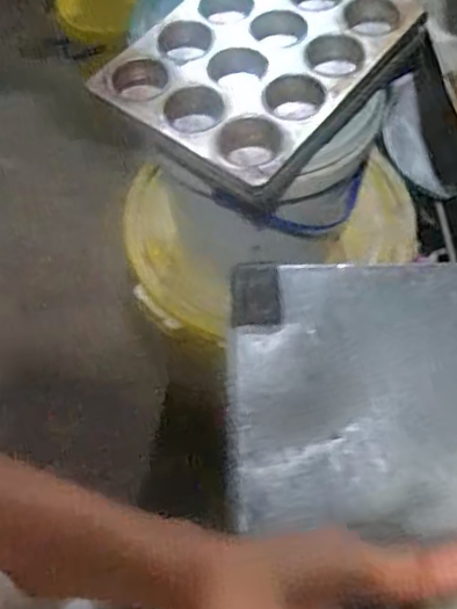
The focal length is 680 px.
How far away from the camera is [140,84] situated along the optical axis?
727 mm

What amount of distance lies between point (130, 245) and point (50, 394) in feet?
2.25

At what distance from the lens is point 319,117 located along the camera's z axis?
681mm

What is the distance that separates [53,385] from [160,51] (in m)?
1.01

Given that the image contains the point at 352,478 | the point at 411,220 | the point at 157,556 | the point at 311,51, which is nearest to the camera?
the point at 157,556

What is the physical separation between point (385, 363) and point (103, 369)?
104.9 centimetres

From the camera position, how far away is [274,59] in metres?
0.72

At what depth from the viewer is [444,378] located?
23.28 inches

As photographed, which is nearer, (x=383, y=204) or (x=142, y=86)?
(x=142, y=86)

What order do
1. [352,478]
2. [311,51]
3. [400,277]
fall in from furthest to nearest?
1. [311,51]
2. [400,277]
3. [352,478]

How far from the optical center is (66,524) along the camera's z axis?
368mm

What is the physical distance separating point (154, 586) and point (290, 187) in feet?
1.57

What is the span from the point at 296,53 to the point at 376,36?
0.10 metres

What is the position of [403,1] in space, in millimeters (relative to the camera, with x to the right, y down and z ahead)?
(200, -346, 751)

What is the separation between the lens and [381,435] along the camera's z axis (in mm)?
566

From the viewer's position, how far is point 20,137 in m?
1.79

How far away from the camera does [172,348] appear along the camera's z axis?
1522 millimetres

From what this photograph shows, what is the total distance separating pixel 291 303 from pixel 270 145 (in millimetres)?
172

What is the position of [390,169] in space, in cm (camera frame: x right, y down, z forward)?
(25.5, -21.3, 106.4)

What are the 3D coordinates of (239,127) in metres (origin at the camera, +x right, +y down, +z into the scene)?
(0.012, -0.184, 0.687)

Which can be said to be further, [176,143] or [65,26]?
[65,26]

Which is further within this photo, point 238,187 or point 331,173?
point 331,173

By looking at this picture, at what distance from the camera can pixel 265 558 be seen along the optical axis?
34.1 centimetres
